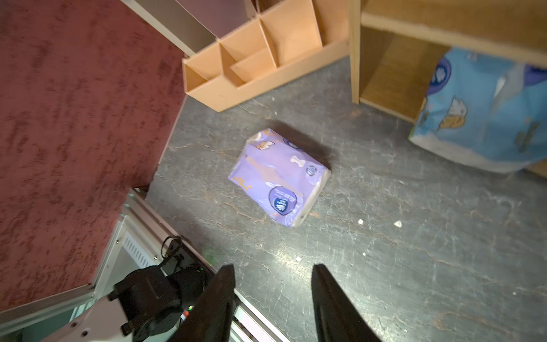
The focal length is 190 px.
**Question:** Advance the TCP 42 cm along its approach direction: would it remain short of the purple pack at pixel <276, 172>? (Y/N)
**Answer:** N

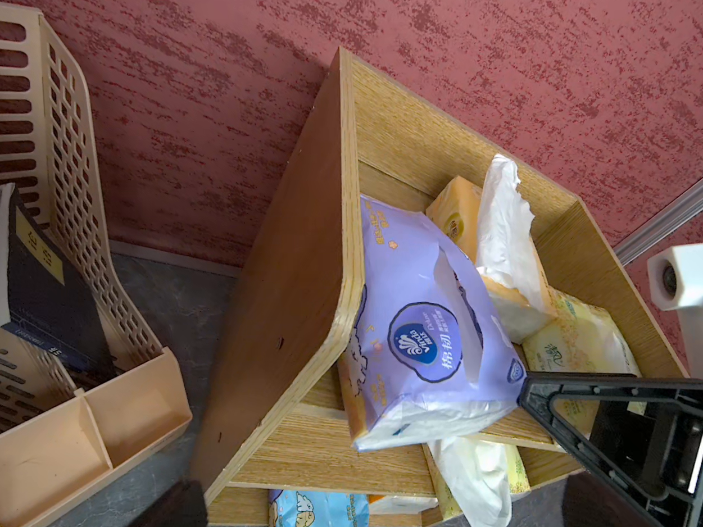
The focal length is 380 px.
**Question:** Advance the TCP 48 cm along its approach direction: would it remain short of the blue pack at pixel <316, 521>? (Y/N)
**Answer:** N

